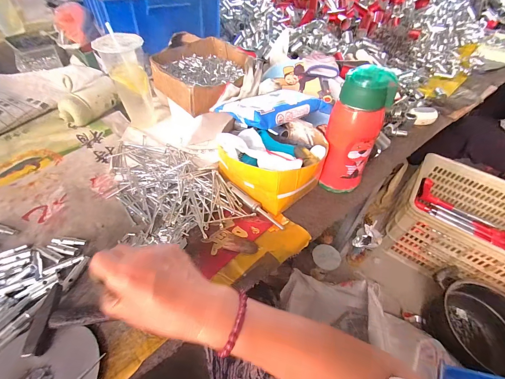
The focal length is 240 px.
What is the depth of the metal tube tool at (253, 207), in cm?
41.6
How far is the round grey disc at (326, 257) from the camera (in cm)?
79.9
